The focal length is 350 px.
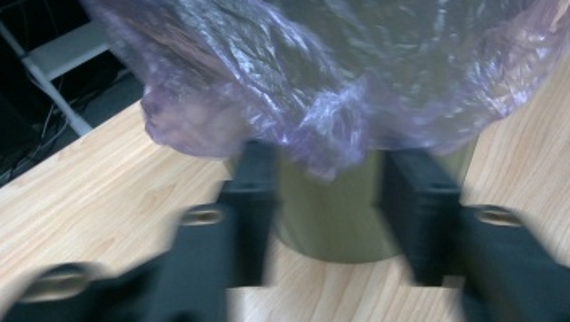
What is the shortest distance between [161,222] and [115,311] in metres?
0.243

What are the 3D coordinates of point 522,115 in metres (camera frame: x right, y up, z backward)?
(0.203, 0.039, -0.287)

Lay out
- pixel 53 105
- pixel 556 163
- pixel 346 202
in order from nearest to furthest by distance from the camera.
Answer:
1. pixel 346 202
2. pixel 556 163
3. pixel 53 105

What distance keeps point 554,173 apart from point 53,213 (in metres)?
0.425

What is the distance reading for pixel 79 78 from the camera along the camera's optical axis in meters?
1.902

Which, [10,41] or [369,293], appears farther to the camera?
[10,41]

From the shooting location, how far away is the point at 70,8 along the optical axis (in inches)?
68.03

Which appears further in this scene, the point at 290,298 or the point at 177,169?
the point at 177,169

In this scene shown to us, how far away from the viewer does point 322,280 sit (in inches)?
8.82

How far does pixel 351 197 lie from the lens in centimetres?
17.8

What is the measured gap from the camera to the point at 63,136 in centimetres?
174.4

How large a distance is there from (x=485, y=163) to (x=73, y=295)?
277mm

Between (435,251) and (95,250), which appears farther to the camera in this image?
(95,250)

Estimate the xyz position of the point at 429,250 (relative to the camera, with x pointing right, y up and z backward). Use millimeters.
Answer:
(34, -21, -81)

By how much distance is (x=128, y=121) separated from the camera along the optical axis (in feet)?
1.410

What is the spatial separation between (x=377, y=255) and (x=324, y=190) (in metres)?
0.071

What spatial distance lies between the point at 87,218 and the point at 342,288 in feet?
0.786

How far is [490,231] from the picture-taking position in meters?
0.068

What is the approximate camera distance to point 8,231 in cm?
33.5

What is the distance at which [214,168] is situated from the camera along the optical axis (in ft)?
1.084

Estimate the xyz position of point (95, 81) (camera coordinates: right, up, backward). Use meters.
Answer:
(-1.054, 0.446, -1.988)

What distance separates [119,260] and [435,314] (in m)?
0.230

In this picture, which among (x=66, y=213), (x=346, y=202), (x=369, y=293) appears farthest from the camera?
(x=66, y=213)
